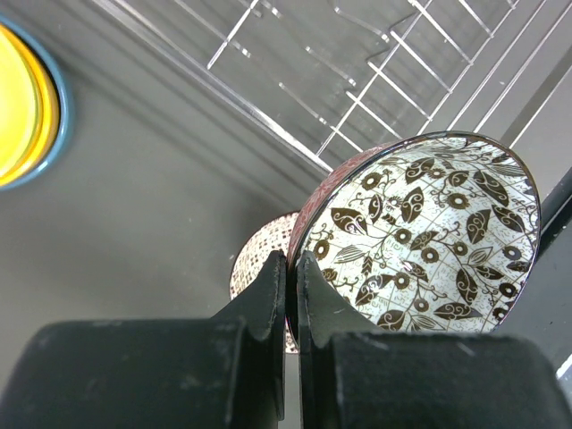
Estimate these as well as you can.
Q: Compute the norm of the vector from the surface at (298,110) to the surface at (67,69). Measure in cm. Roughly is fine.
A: distance from the surface at (298,110) to the surface at (67,69) is roughly 18 cm
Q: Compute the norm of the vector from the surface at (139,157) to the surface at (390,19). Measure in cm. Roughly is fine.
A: distance from the surface at (139,157) to the surface at (390,19) is roughly 25 cm
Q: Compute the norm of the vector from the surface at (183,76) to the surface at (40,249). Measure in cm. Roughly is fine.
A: distance from the surface at (183,76) to the surface at (40,249) is roughly 19 cm
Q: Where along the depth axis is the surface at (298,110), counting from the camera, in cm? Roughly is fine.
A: The surface at (298,110) lies at roughly 30 cm from the camera.
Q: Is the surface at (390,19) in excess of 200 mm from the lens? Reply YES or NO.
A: YES
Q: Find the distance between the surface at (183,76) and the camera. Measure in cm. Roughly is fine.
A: The camera sees the surface at (183,76) at a depth of 28 cm.
